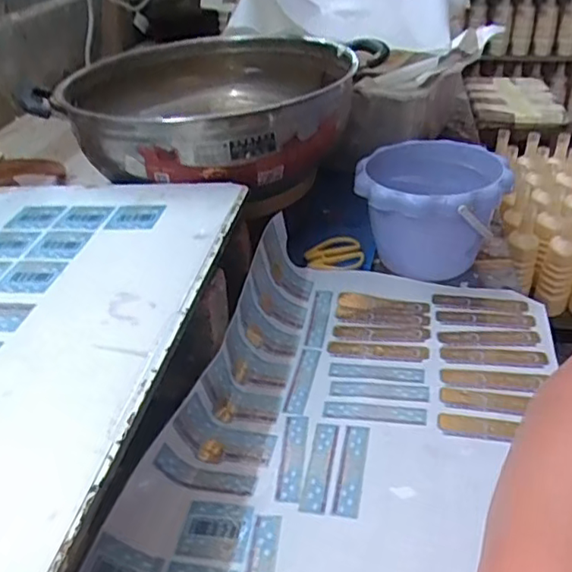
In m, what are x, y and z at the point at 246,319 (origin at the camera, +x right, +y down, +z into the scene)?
(-0.036, 0.031, 0.554)

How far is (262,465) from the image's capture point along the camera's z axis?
1.514 ft

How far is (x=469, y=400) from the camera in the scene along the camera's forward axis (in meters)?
0.501

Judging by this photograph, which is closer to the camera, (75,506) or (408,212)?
(75,506)

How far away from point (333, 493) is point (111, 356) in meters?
0.186

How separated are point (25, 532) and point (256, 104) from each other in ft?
1.951

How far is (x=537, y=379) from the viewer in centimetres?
51.8

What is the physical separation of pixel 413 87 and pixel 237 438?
49.2 centimetres

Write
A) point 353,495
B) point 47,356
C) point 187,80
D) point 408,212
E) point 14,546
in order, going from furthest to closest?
point 187,80 > point 408,212 > point 353,495 > point 47,356 > point 14,546

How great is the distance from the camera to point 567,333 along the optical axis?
143.6 centimetres

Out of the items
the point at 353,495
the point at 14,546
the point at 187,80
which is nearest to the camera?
the point at 14,546

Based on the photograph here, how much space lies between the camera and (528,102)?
242.8cm

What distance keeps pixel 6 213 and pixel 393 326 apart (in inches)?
15.20

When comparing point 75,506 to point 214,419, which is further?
point 214,419

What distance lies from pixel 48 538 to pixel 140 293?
19.2 centimetres

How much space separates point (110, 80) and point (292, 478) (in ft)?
1.770

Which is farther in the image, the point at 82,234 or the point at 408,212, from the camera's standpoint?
the point at 408,212

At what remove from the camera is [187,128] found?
21.19 inches

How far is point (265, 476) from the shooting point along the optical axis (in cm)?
45.0

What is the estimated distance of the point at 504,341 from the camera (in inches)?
22.26

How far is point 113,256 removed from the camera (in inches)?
19.06

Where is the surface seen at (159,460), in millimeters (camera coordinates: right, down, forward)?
(-93, 128, 442)

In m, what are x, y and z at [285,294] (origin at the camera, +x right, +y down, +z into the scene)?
(0.000, 0.009, 0.615)
